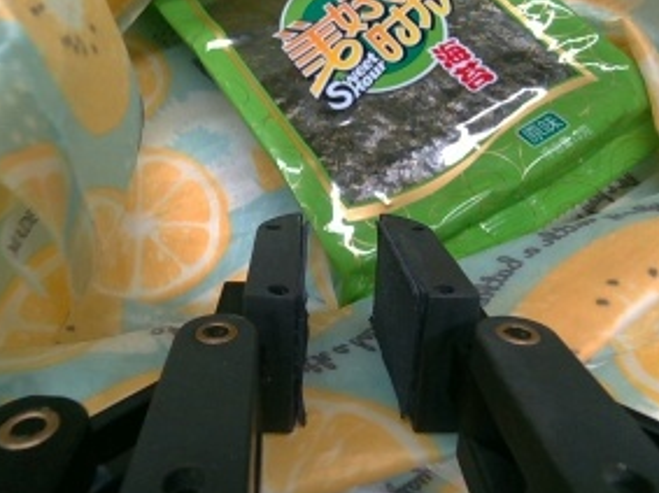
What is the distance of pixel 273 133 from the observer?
13.4 cm

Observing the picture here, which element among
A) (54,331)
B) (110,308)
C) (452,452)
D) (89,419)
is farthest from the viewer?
(110,308)

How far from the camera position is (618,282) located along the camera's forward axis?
89 millimetres

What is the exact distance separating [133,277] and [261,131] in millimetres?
53

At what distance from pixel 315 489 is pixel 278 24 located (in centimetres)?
13.1

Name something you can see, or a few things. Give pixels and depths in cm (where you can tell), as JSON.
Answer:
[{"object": "citrus-printed cloth", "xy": [103, 229]}, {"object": "green seaweed snack packet", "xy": [431, 89], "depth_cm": 14.6}]

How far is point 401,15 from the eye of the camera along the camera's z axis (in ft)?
0.52

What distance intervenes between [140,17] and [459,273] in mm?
149

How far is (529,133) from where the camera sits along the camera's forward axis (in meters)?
0.14

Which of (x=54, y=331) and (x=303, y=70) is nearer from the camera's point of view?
(x=54, y=331)

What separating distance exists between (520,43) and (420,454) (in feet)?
0.41

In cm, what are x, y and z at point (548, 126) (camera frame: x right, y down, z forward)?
(5.9, -3.2, 14.0)

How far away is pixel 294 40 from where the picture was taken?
0.15 m

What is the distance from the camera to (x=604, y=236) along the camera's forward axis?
0.318ft

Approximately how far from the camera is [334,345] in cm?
9.8

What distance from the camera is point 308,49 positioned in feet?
0.49

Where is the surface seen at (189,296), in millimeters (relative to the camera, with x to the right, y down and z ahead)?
(-38, 14, 135)

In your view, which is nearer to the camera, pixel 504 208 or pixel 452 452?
pixel 452 452
